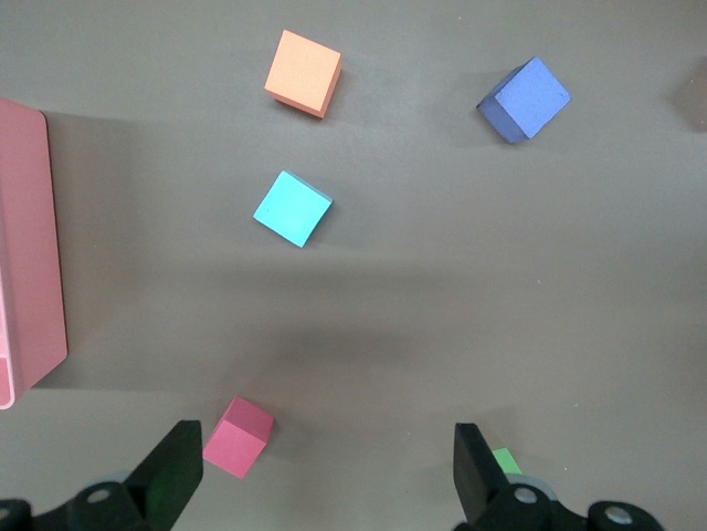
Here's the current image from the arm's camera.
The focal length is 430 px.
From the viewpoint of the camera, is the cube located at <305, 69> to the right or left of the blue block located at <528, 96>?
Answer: left
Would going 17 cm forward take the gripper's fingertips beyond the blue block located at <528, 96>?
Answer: No
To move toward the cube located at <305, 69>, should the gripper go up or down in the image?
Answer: up
